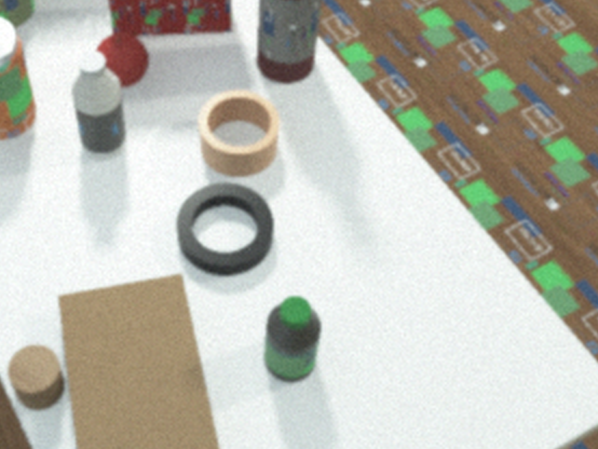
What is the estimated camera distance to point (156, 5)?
49.96 inches

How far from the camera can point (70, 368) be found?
3.355 feet

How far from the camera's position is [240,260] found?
3.656ft

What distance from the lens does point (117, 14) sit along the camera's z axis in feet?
4.183

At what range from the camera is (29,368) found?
3.295ft
